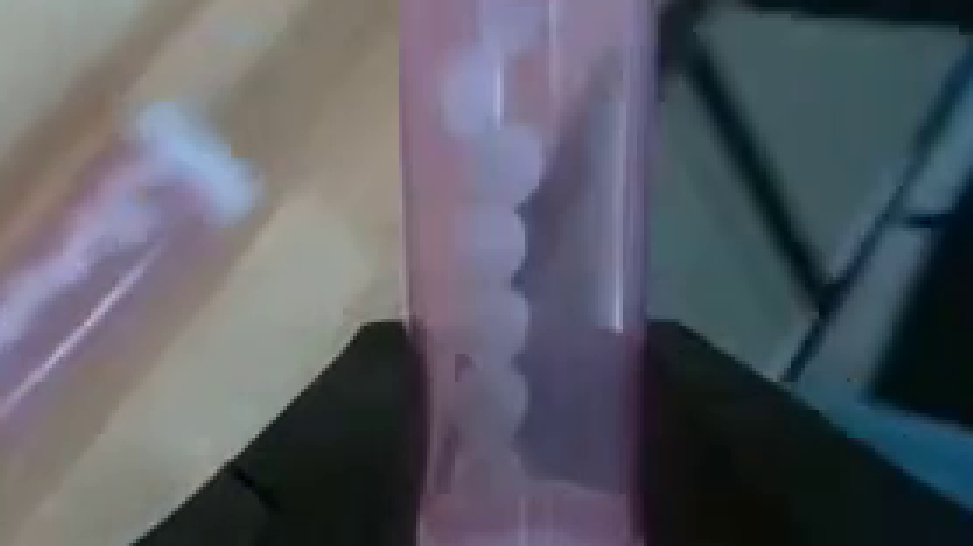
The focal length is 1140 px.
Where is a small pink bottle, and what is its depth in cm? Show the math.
Position in the image: (526, 15)
Edges: (412, 317), (643, 316)
Apparent size = √((643 − 412)² + (317 − 316)²) = 231 px
Physical size ≈ 1.9 cm
Depth = focal length × physical size / apparent size = 1140 × 1.9 / 231 = 9.4 cm
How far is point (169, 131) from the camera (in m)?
0.204
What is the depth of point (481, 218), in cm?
9.3
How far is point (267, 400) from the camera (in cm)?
25.1
